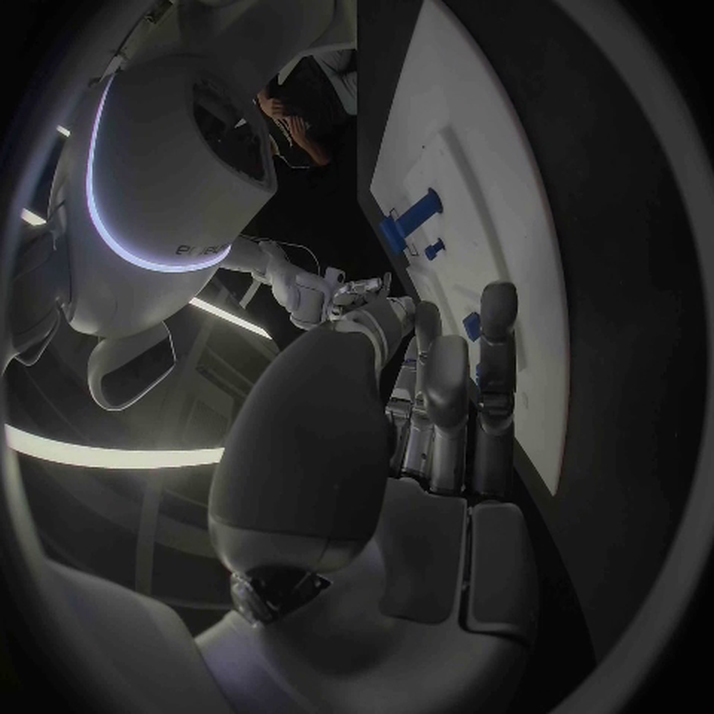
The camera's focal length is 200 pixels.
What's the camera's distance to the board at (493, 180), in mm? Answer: 82 mm.
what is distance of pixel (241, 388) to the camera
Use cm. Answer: 274.4 cm.
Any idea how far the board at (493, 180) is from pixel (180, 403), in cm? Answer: 274.2 cm.
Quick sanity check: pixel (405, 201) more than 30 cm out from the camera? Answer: No.
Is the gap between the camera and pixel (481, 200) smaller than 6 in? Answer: Yes.
